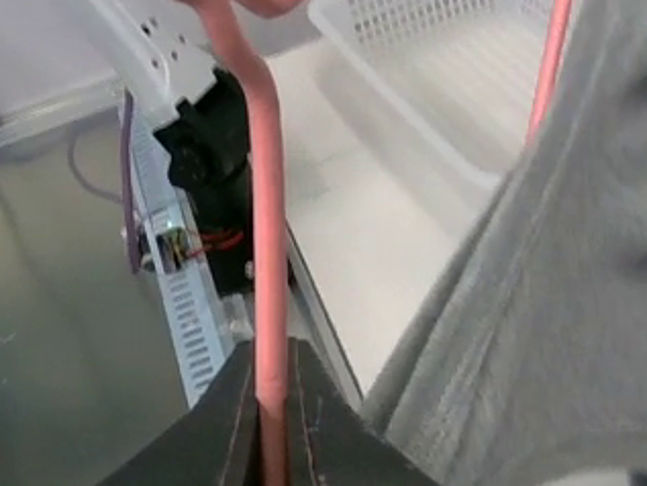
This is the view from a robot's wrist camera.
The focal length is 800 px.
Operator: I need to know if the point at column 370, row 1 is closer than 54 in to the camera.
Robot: yes
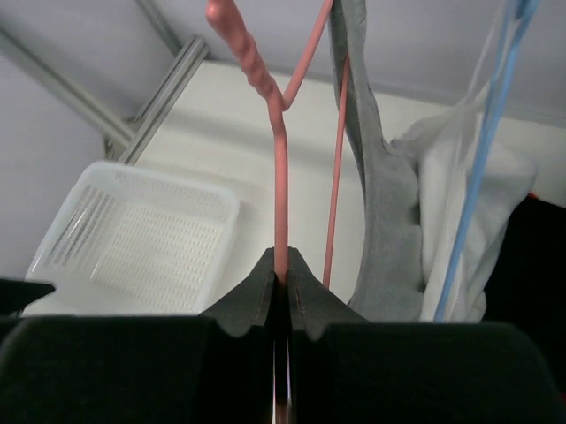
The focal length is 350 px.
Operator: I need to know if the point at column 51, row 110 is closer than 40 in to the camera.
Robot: yes
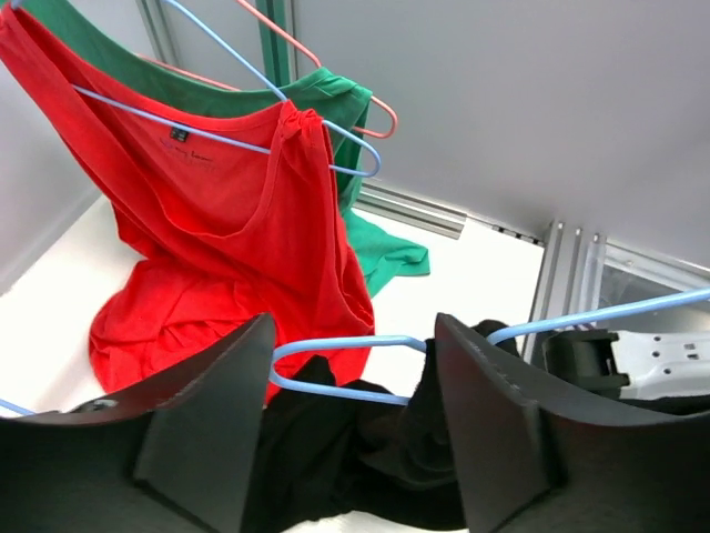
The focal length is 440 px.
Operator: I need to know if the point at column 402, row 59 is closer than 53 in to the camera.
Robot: yes
